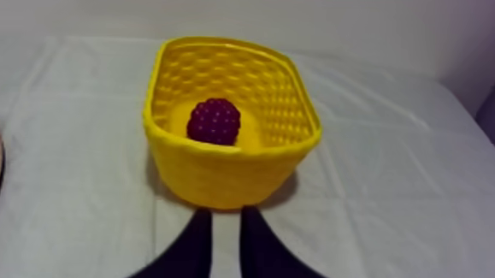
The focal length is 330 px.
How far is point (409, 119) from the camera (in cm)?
56.1
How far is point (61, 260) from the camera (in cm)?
27.0
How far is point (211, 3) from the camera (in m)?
0.583
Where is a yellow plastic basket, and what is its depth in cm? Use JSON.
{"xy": [222, 177], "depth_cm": 29.6}
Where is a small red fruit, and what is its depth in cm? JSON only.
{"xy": [213, 127], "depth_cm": 37.8}
